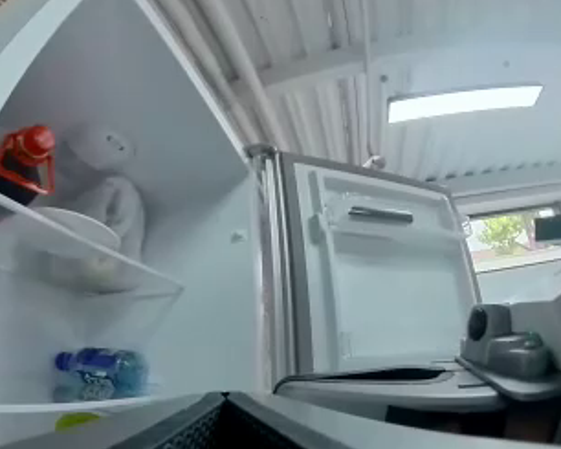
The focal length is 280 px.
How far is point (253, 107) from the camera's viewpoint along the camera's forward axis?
1765mm

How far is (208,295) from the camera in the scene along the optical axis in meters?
0.468

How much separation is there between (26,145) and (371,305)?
0.518 meters

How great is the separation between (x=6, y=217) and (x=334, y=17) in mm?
1950

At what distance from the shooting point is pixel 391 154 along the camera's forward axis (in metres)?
2.753

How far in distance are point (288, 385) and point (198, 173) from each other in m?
0.470

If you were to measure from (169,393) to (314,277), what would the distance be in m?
0.324

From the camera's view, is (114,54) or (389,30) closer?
(114,54)

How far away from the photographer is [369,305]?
45.5 centimetres

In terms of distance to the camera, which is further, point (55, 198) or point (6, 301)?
point (55, 198)

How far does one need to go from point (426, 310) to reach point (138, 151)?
60.7 centimetres

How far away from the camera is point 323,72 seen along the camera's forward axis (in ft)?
5.615

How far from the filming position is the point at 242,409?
3.31 inches

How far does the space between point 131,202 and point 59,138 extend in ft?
0.585

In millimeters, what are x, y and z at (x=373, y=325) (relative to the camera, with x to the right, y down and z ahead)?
(157, 163, 439)

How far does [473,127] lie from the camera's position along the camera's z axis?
2.435m

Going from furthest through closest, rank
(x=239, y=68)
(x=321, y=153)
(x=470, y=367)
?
(x=321, y=153) → (x=239, y=68) → (x=470, y=367)

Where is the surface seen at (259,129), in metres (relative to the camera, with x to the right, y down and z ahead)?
(-0.138, -0.685, 1.953)

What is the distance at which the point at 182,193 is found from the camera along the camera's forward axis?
0.557 meters

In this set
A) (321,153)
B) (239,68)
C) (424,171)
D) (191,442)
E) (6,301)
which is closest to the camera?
(191,442)

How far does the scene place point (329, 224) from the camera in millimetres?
485

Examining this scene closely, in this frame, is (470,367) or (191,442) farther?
(470,367)

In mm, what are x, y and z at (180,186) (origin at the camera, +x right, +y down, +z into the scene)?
(-203, -83, 544)
